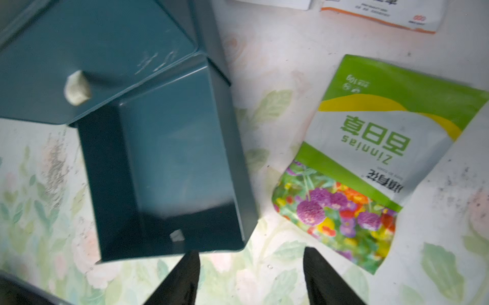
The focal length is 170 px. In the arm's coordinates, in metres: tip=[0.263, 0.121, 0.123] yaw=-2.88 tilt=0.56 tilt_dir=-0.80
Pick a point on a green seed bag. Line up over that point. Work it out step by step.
Green seed bag: pixel (393, 116)
Spot straight below the gripper: (275, 206)
Offset right in the picture ≈ 0.115 m
Offset up in the picture ≈ 0.091 m
Picture right, in the arm's axes = (cos(yaw), sin(yaw)) = (cos(-2.88), sin(-2.88)) = (-0.966, -0.259)
Picture up, in the arm's axes = (-sin(yaw), cos(yaw)) = (0.259, -0.966)
Move = offset right × picture right + offset up × picture up = 0.115 × (-0.966, -0.259) + 0.091 × (0.259, -0.966) = (-0.088, -0.118) m
New position = tip + move = (0.263, 0.121) + (-0.088, -0.118) = (0.175, 0.003) m
Length of the move = √((-0.088)² + (-0.118)²) = 0.147 m
Lined up already (within 0.02 m)? 0.147 ≥ 0.02, so no
